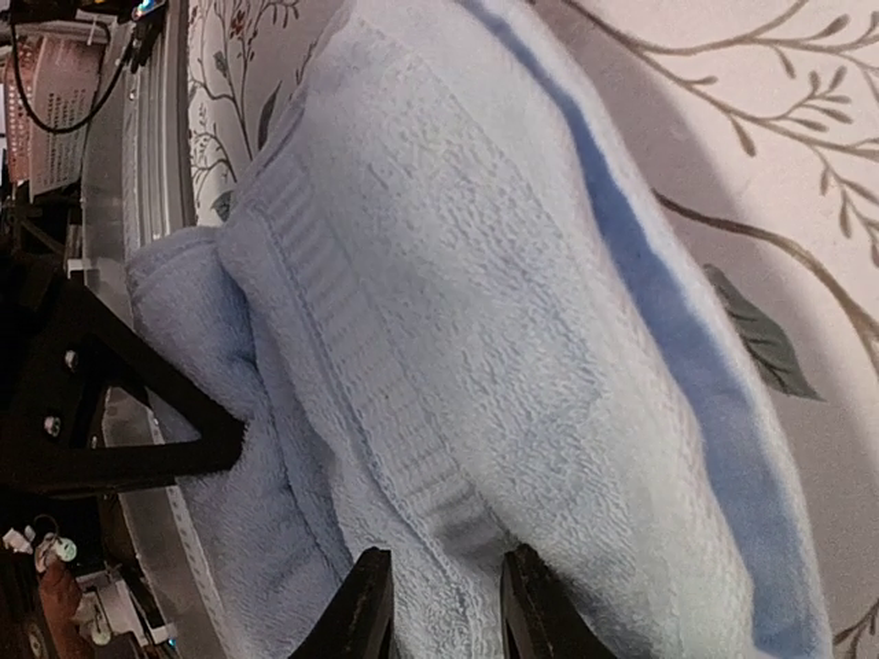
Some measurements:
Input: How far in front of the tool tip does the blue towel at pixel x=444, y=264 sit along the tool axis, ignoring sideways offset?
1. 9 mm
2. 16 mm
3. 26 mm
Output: 3. 26 mm
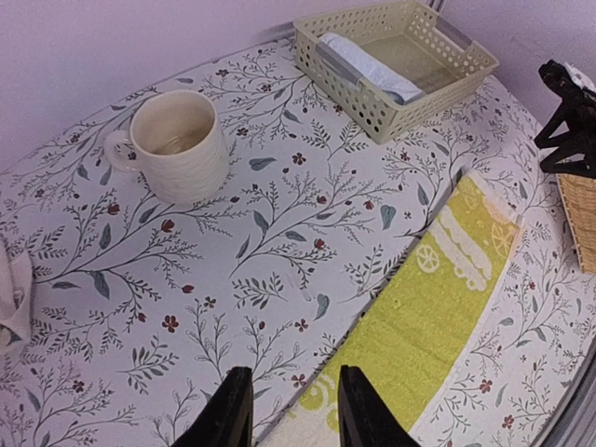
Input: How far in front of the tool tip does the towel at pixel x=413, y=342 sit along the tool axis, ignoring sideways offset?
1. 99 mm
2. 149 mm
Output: 2. 149 mm
